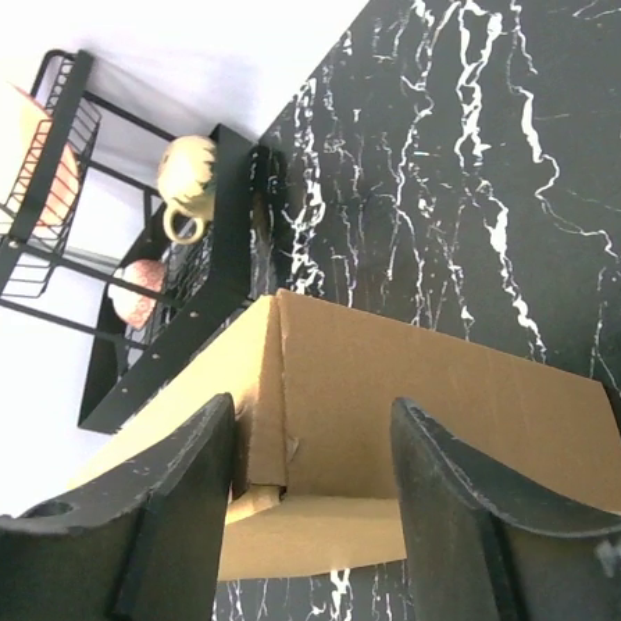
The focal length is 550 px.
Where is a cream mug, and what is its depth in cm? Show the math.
Location: (185, 177)
Edges: (184, 243), (187, 137)
Apparent span = √((187 - 184)² + (243 - 137)²) = 106 px
Physical span ≈ 13.2 cm
Depth = focal length × physical span / apparent span = 550 × 13.2 / 106 = 68.5 cm
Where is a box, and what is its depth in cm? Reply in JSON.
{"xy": [316, 371], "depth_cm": 15.5}
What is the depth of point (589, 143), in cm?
29.4
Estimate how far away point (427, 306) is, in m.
0.372
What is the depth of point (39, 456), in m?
0.813
